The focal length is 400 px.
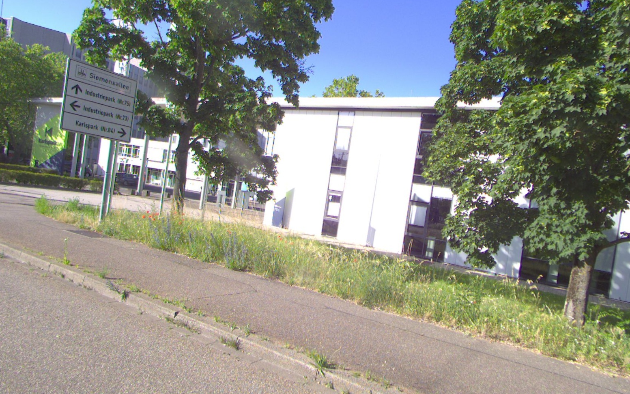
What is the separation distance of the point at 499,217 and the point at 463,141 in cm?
260

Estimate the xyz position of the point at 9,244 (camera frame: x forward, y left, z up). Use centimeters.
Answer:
(747, 551, -84)

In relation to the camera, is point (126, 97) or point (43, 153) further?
point (43, 153)

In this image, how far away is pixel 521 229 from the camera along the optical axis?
876 cm

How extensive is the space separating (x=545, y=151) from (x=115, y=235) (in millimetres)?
9751

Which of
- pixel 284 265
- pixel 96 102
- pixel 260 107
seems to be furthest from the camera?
pixel 260 107

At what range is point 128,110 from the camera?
1195 centimetres

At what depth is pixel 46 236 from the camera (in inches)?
355

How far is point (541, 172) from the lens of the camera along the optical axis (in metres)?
6.08

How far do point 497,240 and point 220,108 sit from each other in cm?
1017

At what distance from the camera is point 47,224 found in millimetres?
11107

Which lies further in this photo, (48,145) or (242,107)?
(48,145)

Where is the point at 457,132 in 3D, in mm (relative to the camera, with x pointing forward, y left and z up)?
(9814, -3541, 1543)

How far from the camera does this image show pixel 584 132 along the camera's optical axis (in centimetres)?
633

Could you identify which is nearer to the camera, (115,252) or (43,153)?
(115,252)

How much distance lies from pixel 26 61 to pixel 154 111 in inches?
1725

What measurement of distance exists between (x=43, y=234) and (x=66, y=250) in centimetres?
219

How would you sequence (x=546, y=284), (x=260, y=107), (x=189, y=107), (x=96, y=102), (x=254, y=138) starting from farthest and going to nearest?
(x=546, y=284) → (x=254, y=138) → (x=189, y=107) → (x=260, y=107) → (x=96, y=102)

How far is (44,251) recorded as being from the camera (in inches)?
287

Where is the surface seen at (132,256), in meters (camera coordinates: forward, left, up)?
(8.01, 3.57, -1.12)

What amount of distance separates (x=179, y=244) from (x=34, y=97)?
161 ft

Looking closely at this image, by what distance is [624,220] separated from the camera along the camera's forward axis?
1643 cm

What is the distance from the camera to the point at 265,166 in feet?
50.5
